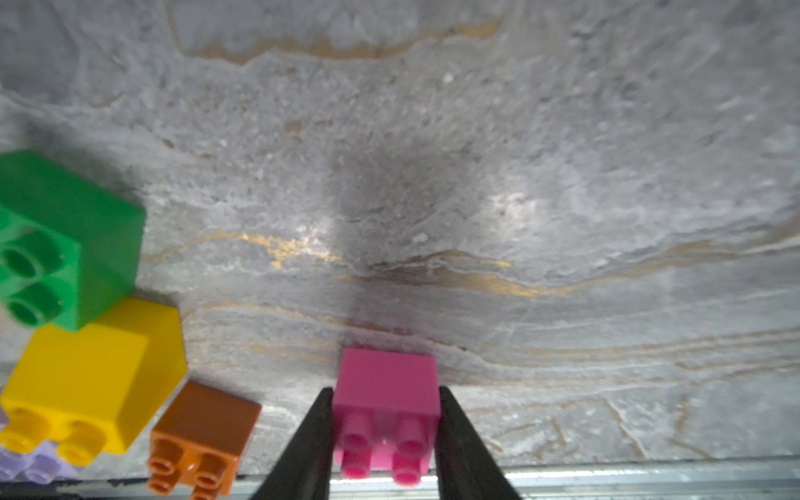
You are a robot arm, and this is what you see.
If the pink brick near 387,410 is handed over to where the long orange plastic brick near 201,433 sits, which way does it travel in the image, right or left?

left

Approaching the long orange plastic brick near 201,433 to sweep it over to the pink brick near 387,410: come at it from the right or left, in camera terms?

left

